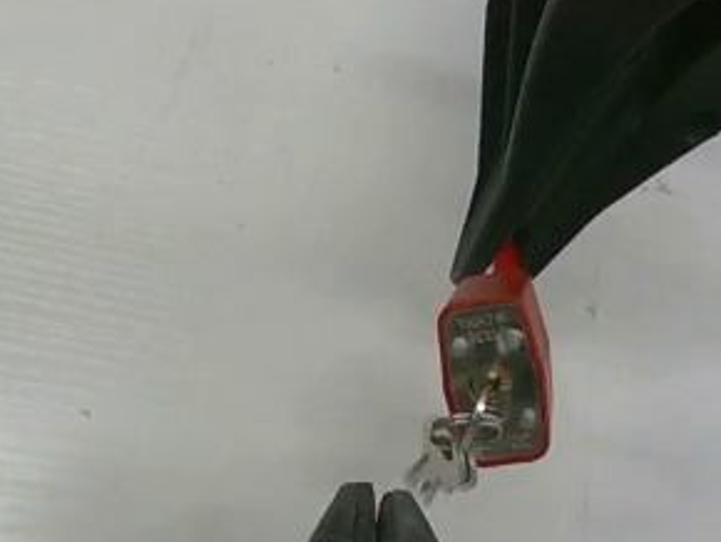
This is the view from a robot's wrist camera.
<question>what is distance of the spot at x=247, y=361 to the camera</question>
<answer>0.312 metres</answer>
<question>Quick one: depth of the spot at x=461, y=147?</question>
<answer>0.356 metres</answer>
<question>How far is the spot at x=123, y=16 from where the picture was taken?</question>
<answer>0.330 metres</answer>
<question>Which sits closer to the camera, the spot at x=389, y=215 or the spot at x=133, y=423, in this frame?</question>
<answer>The spot at x=133, y=423</answer>
